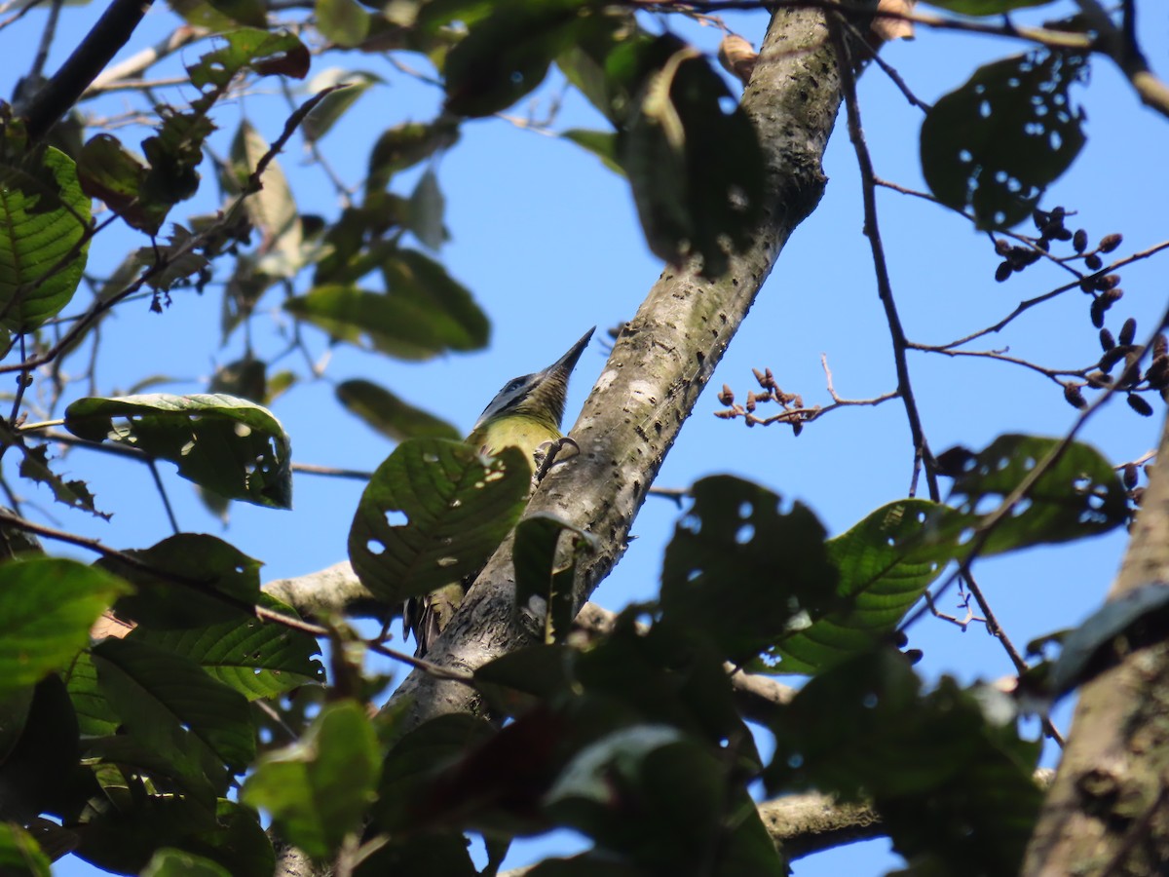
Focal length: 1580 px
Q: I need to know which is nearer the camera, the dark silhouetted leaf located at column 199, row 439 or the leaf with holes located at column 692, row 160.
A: The leaf with holes
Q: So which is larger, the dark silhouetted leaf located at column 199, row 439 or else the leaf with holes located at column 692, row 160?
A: The dark silhouetted leaf
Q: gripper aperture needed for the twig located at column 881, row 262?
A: 0.4 inches
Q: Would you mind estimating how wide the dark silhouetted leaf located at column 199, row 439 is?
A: 2.4 inches
